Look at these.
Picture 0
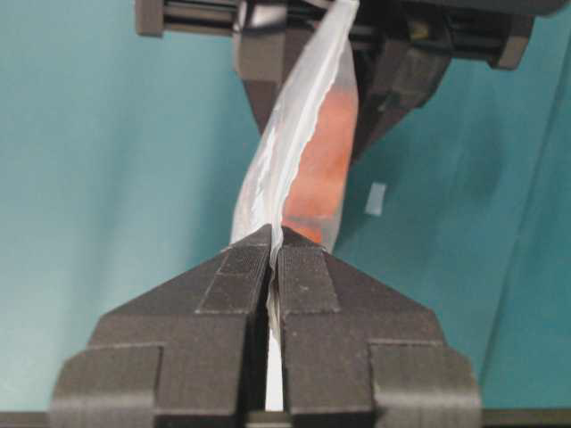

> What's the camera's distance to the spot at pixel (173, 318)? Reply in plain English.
Roughly 9.0 cm from the viewpoint.
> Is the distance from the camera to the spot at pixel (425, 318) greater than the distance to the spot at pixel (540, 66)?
No.
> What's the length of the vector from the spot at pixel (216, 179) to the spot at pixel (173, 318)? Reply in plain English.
Around 25.0 cm.
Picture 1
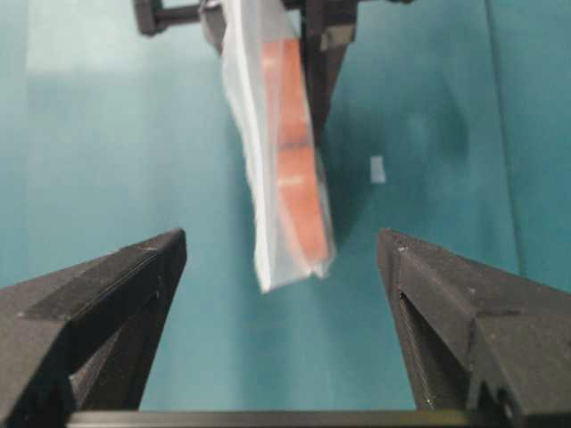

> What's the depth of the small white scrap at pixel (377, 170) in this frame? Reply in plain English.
Roughly 39.7 cm.
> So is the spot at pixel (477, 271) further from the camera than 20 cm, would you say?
No.
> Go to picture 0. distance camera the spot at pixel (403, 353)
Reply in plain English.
It's roughly 7.9 cm from the lens.
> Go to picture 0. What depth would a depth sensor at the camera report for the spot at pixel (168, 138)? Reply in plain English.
33.3 cm or so.
